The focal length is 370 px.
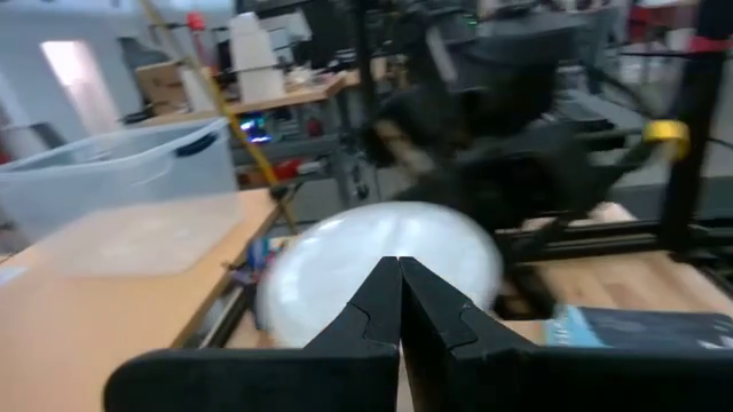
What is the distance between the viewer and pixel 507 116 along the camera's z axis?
0.873 feet

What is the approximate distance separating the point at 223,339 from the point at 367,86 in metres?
0.789

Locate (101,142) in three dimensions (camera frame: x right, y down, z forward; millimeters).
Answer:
(-682, -171, 934)

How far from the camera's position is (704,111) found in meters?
0.509

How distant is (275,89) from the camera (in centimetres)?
229.6

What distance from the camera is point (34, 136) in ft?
12.101

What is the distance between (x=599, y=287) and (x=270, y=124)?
120.70 inches

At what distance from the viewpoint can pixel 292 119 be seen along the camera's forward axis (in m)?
3.295

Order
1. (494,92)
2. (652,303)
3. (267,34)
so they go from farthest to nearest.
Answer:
(267,34), (652,303), (494,92)

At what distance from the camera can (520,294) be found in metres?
0.270

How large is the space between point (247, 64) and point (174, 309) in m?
1.924

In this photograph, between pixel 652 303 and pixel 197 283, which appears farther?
pixel 197 283

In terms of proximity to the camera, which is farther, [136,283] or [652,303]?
[136,283]

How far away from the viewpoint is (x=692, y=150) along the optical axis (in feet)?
1.754

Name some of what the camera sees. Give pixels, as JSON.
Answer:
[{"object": "dome", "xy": [343, 275]}]

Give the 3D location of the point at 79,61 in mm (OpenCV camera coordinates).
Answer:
(-3335, -1710, 4220)

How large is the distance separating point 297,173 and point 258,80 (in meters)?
0.733

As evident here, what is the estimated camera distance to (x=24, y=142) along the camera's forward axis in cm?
371.5
